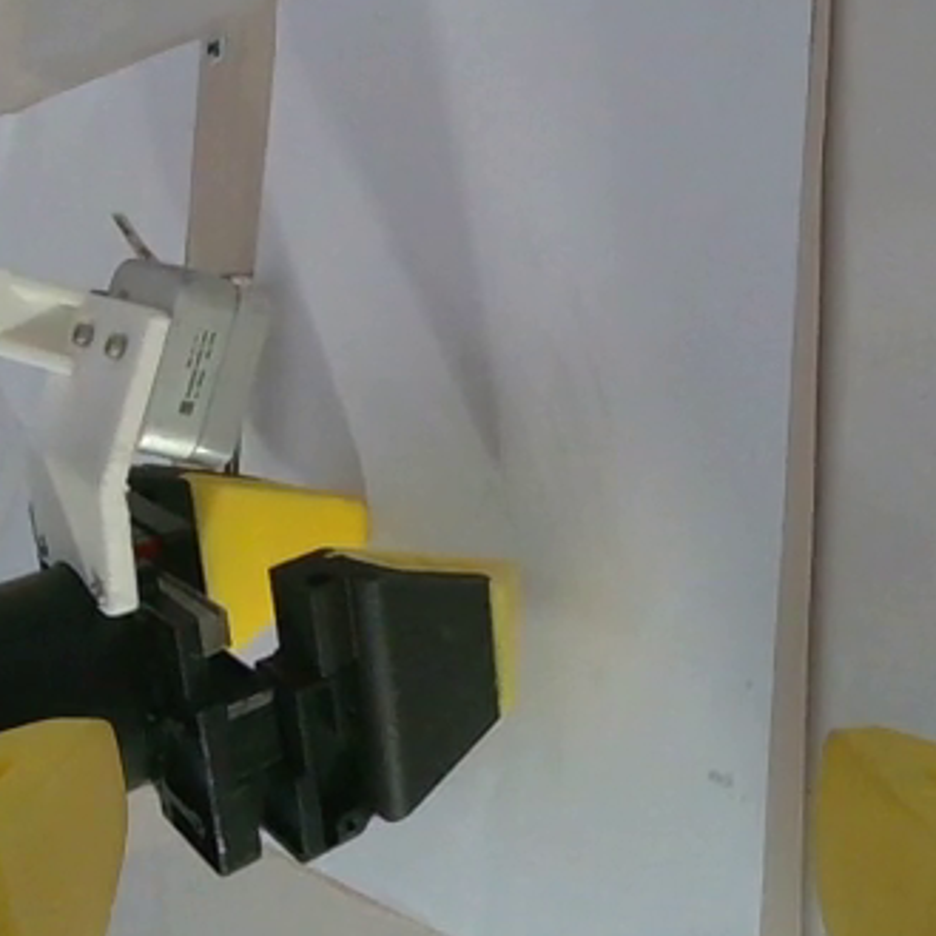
What is the distance between the camera and the folder seen at [234, 152], in cm? Roughly is fine. Return JSON.
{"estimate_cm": 43}

Should the end effector go left or right so it's aligned with the folder seen at [234, 152]? Return JSON.
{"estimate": "left"}

